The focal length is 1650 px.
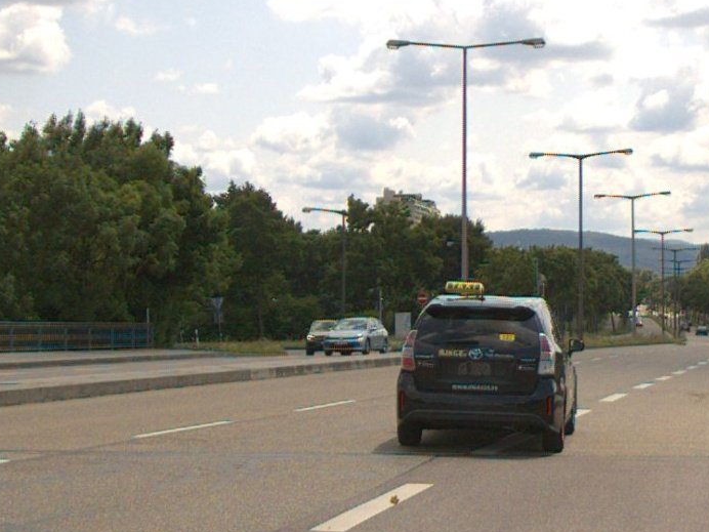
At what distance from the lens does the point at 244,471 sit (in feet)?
47.9

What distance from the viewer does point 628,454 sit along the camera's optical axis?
16.9 meters

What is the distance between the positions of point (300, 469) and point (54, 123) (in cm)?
6092

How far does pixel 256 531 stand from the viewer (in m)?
11.1

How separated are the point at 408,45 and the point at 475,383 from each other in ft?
140

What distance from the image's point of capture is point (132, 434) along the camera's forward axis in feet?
60.0

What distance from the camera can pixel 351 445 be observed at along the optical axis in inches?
679

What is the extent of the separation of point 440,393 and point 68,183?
4947 centimetres

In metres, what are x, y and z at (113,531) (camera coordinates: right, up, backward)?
(-1.57, -1.65, -10.85)

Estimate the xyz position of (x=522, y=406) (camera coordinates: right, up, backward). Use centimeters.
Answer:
(161, -128, -1583)

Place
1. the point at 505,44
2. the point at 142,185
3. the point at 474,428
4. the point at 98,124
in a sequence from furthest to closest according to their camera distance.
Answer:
the point at 98,124 > the point at 142,185 > the point at 505,44 > the point at 474,428

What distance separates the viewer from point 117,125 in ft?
246

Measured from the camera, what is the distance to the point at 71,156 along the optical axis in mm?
66234

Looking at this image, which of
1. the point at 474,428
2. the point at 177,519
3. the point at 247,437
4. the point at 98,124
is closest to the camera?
the point at 177,519

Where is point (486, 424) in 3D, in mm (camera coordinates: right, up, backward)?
(1298, -1490, -16237)

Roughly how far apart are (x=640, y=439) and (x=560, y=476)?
4.75 metres

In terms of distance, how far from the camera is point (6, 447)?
16.3 metres

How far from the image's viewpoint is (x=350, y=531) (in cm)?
1122

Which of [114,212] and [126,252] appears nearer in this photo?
[114,212]

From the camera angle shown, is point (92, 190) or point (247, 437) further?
point (92, 190)

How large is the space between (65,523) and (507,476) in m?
5.80

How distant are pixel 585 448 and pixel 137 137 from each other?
60.8 meters

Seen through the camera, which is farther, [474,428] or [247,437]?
[247,437]
